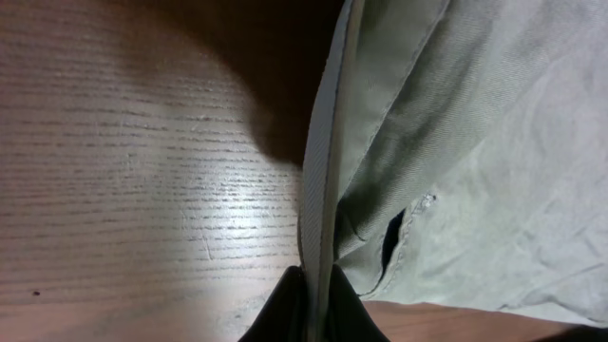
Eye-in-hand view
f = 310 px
Depth ordering question: the spot at pixel (255, 284) in front of the spot at pixel (436, 48) relative to the camera? Write 1 for yes and 0 for no. 0
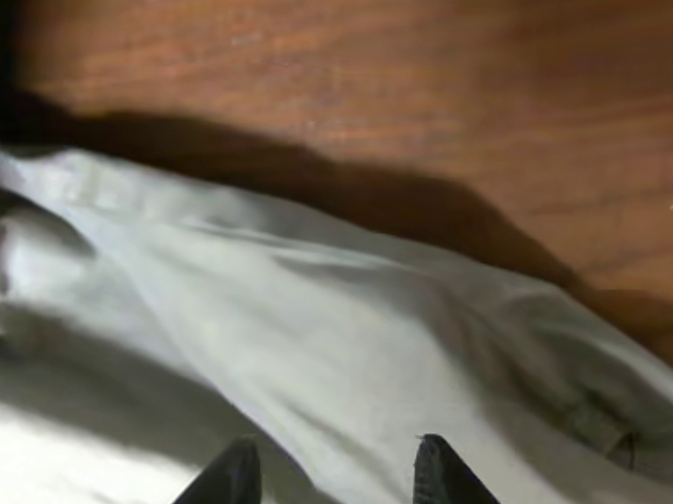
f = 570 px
Depth ordering question: the spot at pixel (659, 48) in front of the spot at pixel (53, 408) relative to the camera? Write 1 for yes and 0 for no. 1
